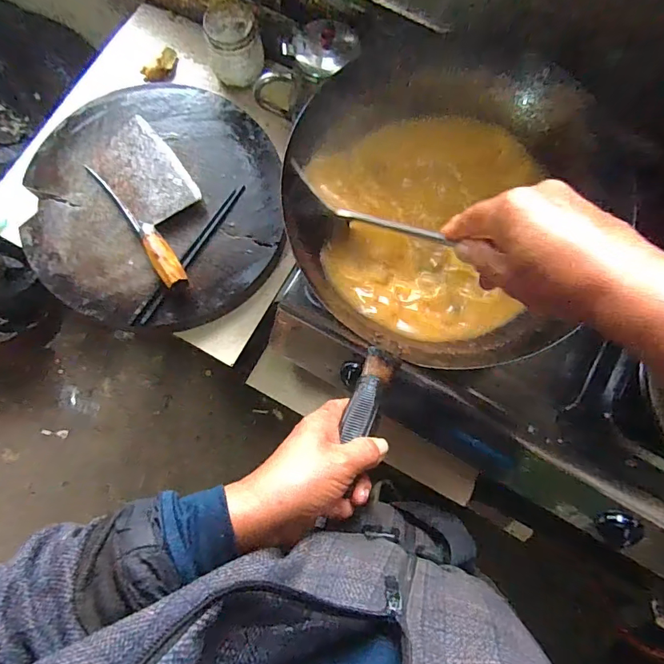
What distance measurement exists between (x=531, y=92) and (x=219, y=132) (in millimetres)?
415

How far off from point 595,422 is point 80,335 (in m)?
1.401

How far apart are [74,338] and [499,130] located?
4.401ft

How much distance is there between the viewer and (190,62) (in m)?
0.744

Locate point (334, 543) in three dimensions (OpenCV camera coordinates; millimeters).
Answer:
(1, 158, 327)

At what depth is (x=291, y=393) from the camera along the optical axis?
0.700 metres

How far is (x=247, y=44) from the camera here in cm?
65.5

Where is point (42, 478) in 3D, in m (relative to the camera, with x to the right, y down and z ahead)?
(-0.872, 0.441, 1.299)

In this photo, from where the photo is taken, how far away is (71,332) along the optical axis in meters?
1.389

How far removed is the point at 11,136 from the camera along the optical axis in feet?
3.181

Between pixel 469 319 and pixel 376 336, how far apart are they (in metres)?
0.119

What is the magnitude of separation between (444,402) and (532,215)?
50.0cm

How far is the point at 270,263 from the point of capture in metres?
0.636

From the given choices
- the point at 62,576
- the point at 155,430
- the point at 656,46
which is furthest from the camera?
the point at 155,430

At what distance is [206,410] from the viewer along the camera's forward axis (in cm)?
144.8

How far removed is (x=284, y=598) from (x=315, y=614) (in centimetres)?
2.4

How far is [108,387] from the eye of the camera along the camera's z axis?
1.379m

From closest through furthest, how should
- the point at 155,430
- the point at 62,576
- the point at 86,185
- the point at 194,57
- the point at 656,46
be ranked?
1. the point at 62,576
2. the point at 656,46
3. the point at 86,185
4. the point at 194,57
5. the point at 155,430

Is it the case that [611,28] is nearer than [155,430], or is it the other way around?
[611,28]

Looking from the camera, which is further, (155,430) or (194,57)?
(155,430)

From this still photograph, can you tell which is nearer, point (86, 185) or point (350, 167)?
point (350, 167)

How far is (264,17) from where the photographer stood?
0.660 meters

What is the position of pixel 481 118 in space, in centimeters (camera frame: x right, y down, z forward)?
(19.0, -27.3, 58.8)
